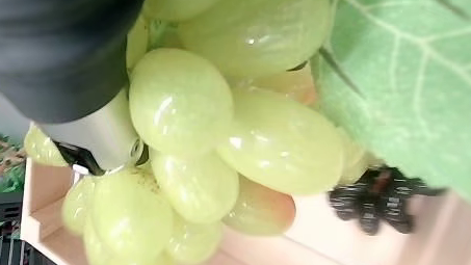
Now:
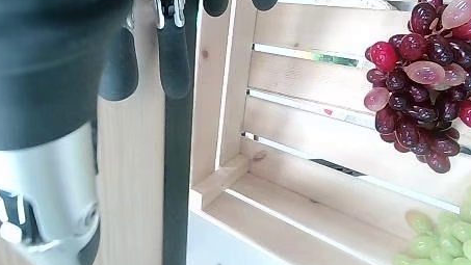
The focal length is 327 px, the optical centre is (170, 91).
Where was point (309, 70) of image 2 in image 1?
hidden
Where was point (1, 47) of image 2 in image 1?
moved
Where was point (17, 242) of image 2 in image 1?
moved
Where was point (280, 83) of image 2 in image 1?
hidden
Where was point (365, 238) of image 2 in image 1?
out of view
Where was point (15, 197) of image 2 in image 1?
moved
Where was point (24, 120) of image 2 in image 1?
on the gripper
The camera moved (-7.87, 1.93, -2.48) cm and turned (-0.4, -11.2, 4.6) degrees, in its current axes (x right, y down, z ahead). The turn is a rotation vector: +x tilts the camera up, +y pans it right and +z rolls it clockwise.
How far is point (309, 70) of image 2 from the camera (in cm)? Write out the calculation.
In image 1: hidden, so can't triangulate
Depth by eye ≈ 36.2 cm
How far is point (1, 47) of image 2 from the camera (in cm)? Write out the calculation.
In image 1: it moved, so can't triangulate
Depth by eye ≈ 5.1 cm
